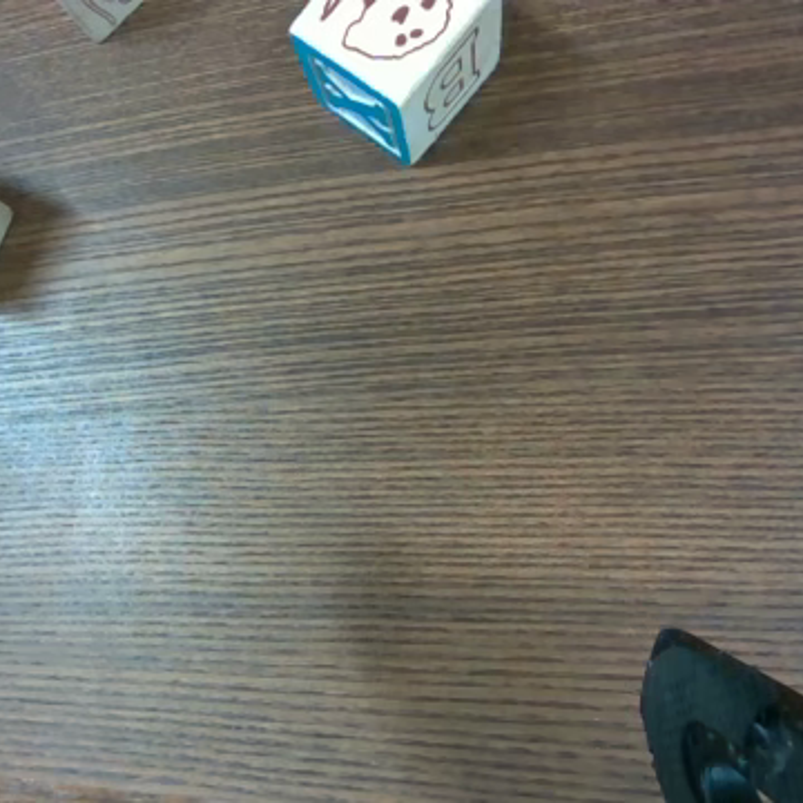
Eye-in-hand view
- the blue-edged cube near column 395, row 54 in-plane gripper correction: right: 19 millimeters; up: 74 millimeters
- estimated depth of the blue-edged cube near column 395, row 54: 137 millimeters
